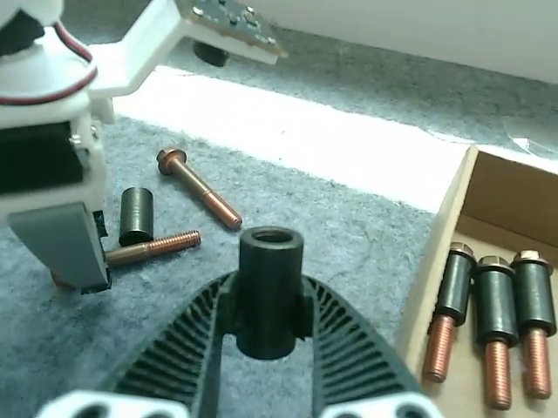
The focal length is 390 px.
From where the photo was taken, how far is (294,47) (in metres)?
0.40

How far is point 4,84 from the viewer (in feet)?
0.38

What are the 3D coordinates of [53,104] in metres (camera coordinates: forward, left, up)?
(0.121, 0.072, 0.032)

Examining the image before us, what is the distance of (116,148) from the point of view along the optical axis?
28.1 cm

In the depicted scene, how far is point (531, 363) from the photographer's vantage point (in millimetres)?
181

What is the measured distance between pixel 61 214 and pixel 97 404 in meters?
0.10

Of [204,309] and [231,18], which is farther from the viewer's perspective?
[231,18]

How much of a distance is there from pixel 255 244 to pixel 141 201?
136 millimetres

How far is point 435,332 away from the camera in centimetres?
19.0

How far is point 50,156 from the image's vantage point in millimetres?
128

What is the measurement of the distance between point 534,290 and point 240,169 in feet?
0.62

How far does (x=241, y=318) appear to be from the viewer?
12.2 cm

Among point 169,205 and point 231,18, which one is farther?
point 169,205

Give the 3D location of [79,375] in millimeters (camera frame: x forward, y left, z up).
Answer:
(177, 94, -75)

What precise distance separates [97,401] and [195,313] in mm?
37

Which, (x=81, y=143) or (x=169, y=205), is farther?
(x=169, y=205)

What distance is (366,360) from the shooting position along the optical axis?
8.7 centimetres

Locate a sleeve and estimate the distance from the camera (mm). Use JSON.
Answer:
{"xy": [270, 261], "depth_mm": 116}
